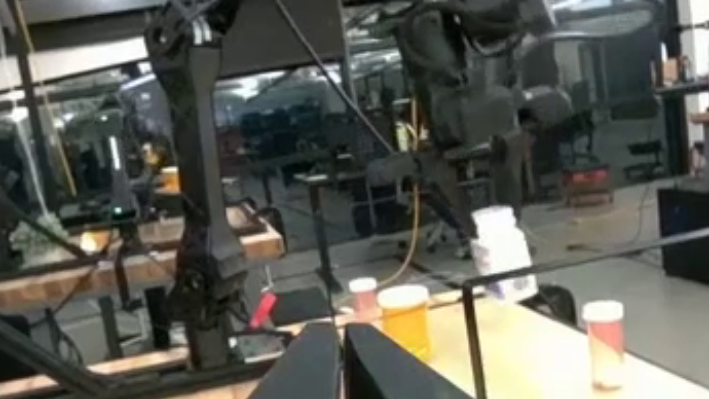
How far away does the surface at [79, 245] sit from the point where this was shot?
about 1.89 m

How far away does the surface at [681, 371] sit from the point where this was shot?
about 2.39 m

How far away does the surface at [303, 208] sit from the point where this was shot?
about 4.50 m

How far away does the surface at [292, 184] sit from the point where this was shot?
about 4.48 m

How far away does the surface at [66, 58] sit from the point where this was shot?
about 4.58 m

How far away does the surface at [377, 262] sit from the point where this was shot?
about 4.32 m

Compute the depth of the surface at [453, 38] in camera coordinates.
about 0.61 m

